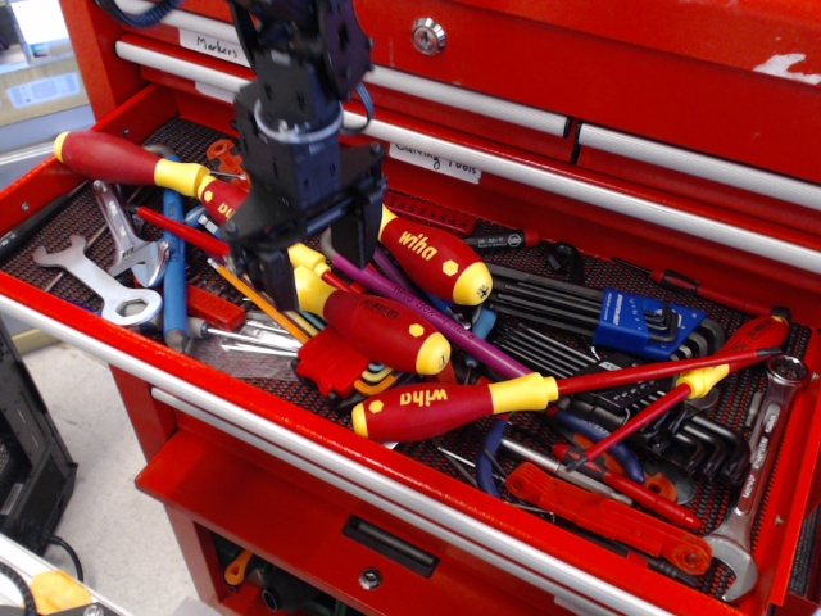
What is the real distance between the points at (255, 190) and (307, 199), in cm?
2.9
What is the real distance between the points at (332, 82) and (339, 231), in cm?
12.0
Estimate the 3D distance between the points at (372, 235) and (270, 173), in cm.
7.5
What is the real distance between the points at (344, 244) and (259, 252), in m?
0.077
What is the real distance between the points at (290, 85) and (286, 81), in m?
0.002
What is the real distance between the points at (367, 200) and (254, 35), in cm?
10.8
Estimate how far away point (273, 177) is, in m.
0.375
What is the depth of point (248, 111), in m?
0.358
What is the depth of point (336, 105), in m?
0.353
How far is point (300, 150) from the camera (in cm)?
34.4
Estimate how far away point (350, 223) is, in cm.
42.8
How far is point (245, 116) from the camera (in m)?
0.363
